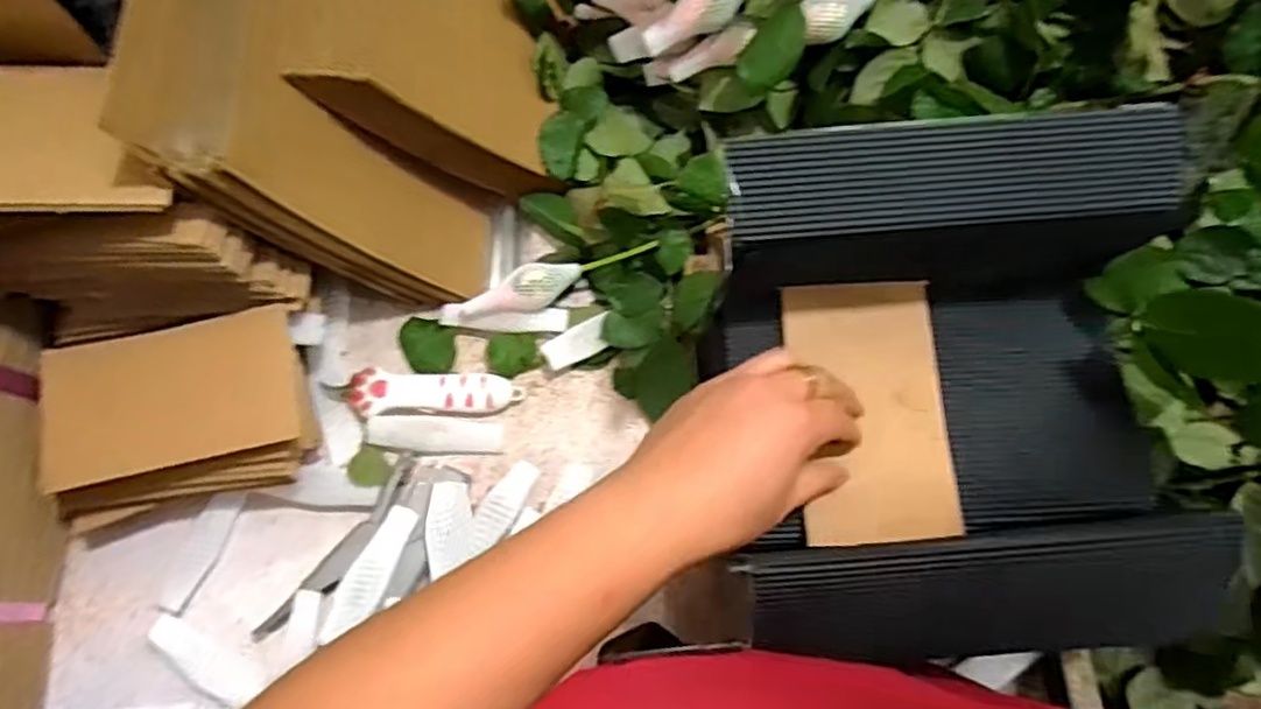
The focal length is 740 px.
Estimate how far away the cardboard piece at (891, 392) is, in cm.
39.2
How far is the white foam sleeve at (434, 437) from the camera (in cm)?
49.8
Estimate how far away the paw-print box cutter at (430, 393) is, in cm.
51.7
